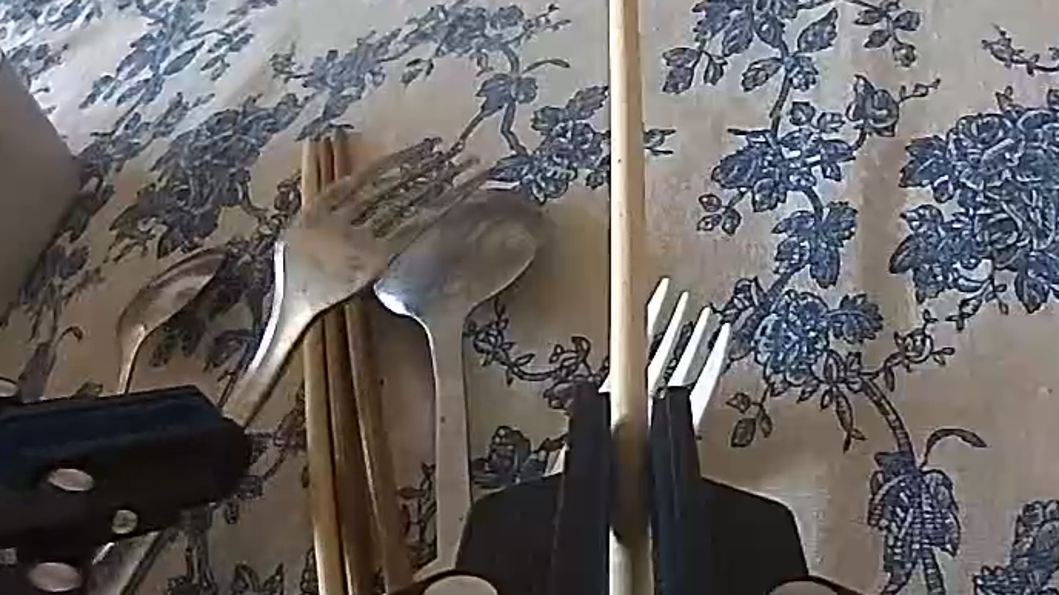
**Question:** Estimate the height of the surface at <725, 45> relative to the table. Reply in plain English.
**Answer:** It's 0.0 centimetres up.

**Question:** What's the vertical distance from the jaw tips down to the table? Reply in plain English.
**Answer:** The tips are 5.1 centimetres up.

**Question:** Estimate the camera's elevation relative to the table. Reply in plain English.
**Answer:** The camera is at 16.7 centimetres.

